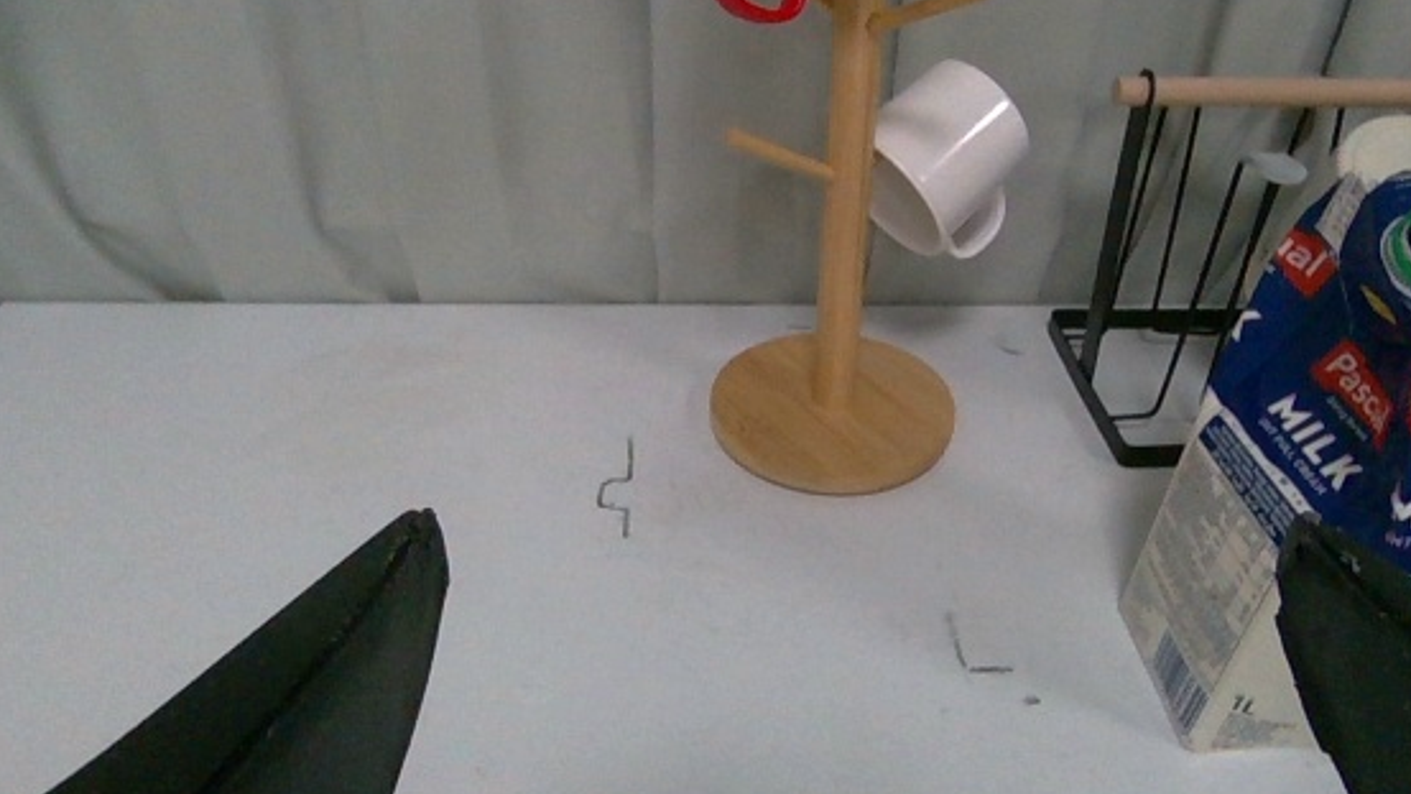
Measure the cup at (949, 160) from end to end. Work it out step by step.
Physical span: about 8.8 cm
Edges: (943, 253), (956, 62)
Span in pixels = sqrt((956 - 943)^2 + (253 - 62)^2) = 191 px
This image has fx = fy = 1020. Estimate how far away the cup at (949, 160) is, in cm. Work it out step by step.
Distance from the camera = focal length * physical span / span in pixels = 1020 * 8.8 / 191 = 47.0 cm
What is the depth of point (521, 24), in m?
0.496
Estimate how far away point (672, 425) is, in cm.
51.9
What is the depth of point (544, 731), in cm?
36.7
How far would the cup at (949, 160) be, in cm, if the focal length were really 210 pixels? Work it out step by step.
Distance from the camera = focal length * physical span / span in pixels = 210 * 8.8 / 191 = 9.7 cm
